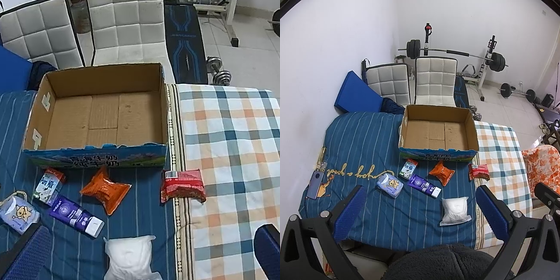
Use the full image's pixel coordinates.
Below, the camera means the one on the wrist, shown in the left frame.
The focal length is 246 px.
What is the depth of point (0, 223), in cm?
53.1
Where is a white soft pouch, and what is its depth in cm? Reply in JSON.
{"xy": [130, 262], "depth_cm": 45.4}
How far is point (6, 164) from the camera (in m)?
0.60
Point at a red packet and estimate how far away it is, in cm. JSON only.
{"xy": [182, 187], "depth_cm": 54.8}
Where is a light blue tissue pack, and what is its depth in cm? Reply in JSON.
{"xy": [19, 214], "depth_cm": 51.7}
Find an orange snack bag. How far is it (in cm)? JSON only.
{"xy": [105, 189], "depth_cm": 54.0}
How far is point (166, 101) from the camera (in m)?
0.56
